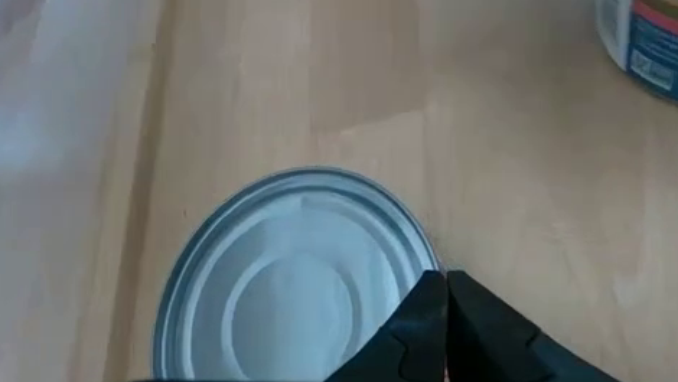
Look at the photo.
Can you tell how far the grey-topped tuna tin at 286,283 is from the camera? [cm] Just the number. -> 13
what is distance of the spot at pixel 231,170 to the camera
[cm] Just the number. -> 19
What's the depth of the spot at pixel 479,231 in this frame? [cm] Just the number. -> 14
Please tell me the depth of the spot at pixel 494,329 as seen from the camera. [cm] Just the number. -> 7
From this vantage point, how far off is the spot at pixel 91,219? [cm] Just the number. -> 22
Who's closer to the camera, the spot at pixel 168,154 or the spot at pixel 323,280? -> spot at pixel 323,280
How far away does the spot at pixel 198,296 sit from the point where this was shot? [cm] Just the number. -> 14
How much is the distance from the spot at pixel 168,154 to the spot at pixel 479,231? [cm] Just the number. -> 14
